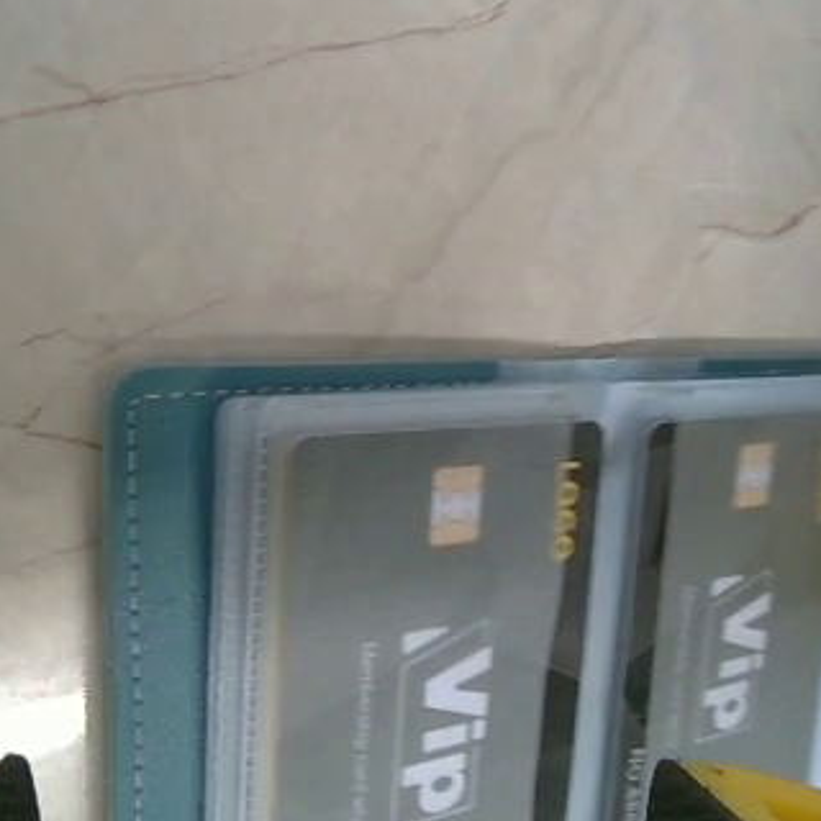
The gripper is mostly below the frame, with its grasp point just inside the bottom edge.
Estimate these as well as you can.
### What's the approach-axis offset to the holder located at 157,688 from the fingertips? (Unit: cm) Return JSON.
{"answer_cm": 3.4}

### The holder located at 157,688 is on the left or the right of the end effector? Return JSON.
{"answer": "left"}

